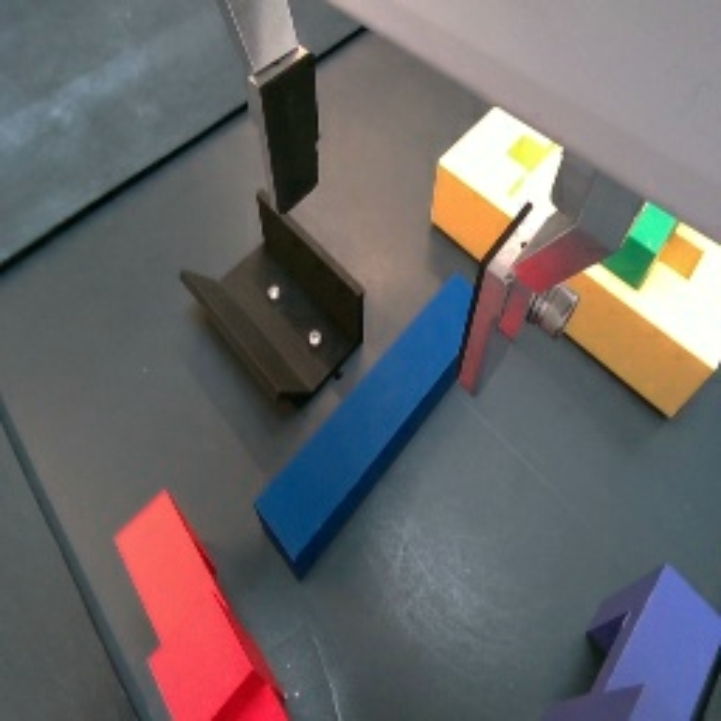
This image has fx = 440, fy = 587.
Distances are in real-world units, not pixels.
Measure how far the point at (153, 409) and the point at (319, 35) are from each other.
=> 404 mm
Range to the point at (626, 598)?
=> 238 mm
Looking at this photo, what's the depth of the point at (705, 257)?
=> 324 mm
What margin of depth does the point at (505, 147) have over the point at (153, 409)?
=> 51 mm
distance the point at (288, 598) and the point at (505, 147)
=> 324 mm
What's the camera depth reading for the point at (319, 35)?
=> 539 mm
